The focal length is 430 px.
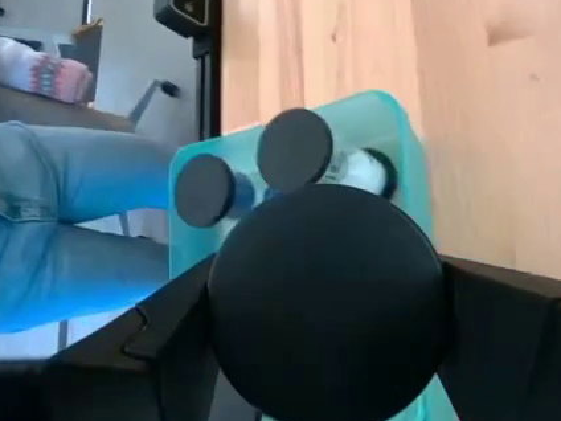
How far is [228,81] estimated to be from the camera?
16.00 inches

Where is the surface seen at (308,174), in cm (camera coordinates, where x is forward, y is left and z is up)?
(22.2, -1.5, 1.9)

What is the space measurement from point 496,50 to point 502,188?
90mm

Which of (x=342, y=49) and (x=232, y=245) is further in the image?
(x=342, y=49)

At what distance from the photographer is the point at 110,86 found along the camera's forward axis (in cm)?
200.7

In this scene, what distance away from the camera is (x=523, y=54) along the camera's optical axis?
0.262 m

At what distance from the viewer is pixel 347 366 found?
81mm

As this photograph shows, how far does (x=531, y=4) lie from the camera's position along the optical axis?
26.2 centimetres

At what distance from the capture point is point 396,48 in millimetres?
310

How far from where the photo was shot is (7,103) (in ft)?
3.758

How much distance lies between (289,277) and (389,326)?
0.069 feet

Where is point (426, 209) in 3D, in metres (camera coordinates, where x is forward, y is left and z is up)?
(0.279, -0.095, 0.001)

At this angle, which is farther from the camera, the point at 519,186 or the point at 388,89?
the point at 388,89

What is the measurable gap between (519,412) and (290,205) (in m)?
0.051

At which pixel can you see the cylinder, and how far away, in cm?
(326, 309), 8.2 cm

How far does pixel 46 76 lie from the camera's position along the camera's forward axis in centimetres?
121.0

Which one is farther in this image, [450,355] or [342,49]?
[342,49]

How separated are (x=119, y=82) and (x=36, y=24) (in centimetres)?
104.0
